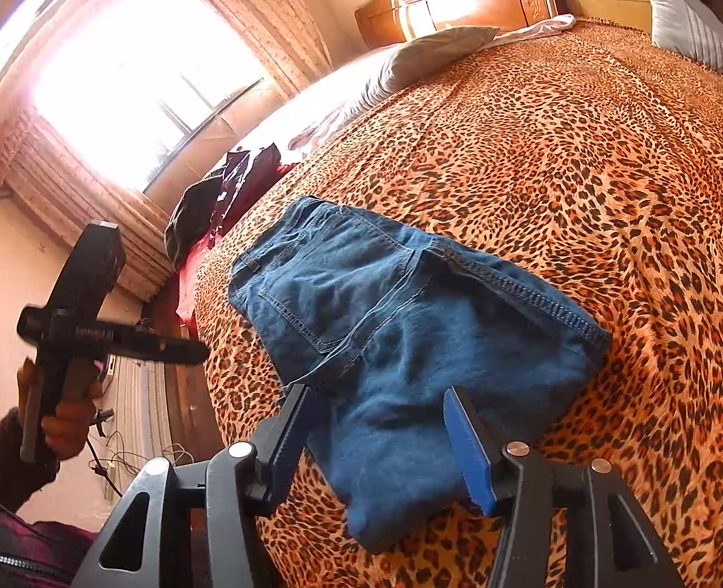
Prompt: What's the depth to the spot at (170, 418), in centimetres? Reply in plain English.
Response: The range from the camera to the spot at (170, 418) is 139.5 cm.

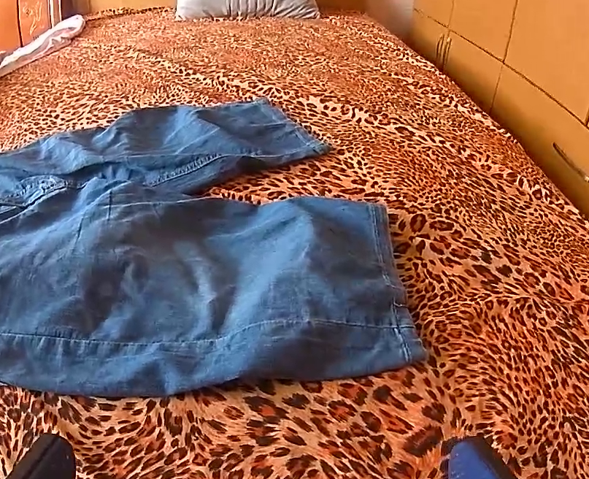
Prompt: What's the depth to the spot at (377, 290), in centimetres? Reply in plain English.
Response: The range from the camera to the spot at (377, 290) is 39.2 cm.

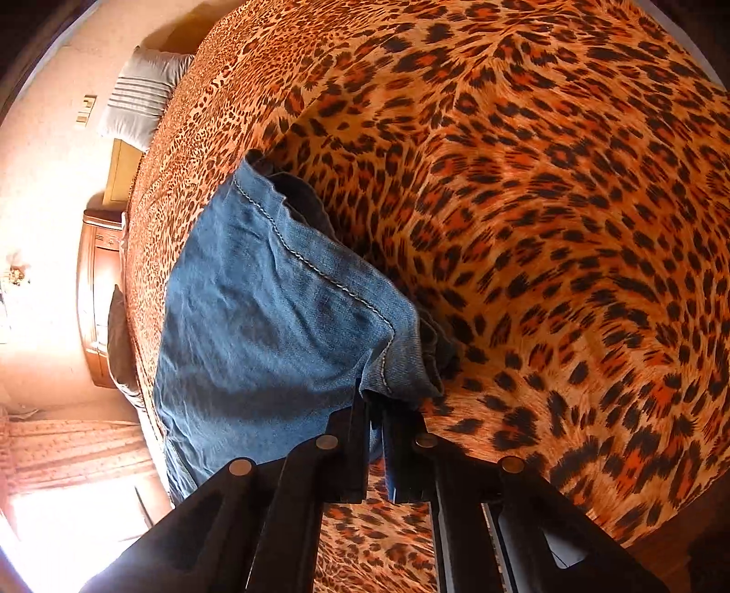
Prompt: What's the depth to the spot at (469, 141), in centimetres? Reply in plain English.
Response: The range from the camera to the spot at (469, 141) is 10.2 cm.

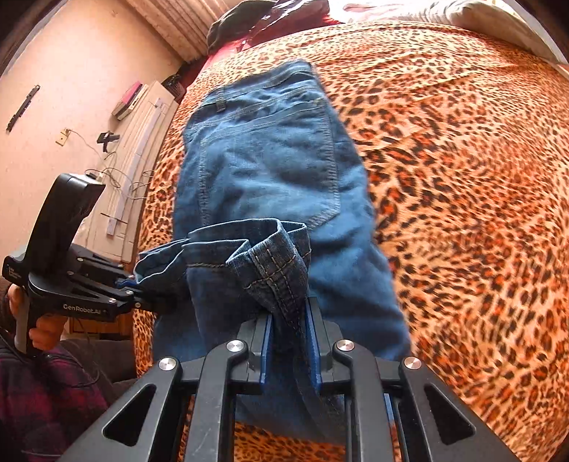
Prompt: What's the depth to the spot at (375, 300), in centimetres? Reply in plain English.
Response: The range from the camera to the spot at (375, 300) is 12.5 cm.

